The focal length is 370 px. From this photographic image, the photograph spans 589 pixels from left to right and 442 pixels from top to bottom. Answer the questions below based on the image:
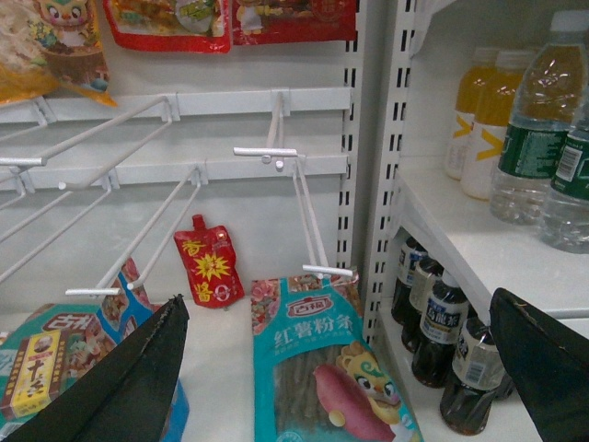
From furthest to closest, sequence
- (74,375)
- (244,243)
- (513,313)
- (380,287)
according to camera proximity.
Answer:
(380,287)
(244,243)
(74,375)
(513,313)

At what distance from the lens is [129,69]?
1.566ft

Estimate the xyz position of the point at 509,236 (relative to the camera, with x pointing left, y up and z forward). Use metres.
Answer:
(-0.233, -0.004, 0.418)

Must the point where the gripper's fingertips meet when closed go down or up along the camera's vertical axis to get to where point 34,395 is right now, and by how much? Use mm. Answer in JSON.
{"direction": "down", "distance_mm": 118}

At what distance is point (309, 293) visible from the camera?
2.120ft

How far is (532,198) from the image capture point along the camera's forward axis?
1.359 feet

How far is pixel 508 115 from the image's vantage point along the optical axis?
17.03 inches

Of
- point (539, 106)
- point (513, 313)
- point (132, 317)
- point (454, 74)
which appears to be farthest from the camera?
point (454, 74)

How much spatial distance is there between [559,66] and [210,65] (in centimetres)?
40.1

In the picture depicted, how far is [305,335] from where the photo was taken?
553mm

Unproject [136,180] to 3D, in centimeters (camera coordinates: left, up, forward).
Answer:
(24.7, 7.7, 54.3)

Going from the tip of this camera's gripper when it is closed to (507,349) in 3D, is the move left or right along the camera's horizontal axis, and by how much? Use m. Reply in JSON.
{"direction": "right", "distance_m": 0.043}

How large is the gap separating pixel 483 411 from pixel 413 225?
0.862 ft

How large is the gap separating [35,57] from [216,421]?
0.492m

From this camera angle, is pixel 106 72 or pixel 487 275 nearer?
pixel 487 275

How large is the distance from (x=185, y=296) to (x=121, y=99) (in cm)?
36.3

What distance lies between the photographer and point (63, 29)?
40.4 centimetres

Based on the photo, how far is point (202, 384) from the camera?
53.0cm

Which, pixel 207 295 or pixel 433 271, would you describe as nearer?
pixel 433 271

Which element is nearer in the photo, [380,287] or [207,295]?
[207,295]

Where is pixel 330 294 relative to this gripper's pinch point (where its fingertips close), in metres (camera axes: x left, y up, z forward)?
(-0.037, -0.083, 0.537)

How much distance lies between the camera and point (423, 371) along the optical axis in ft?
1.892

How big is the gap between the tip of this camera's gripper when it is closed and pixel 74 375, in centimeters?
32.3

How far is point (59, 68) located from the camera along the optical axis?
423mm

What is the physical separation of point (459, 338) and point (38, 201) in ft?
2.107

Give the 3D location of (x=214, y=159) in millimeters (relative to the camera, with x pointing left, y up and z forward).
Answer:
(132, 109, 548)

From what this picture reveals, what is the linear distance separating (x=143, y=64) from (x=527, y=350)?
1.744ft
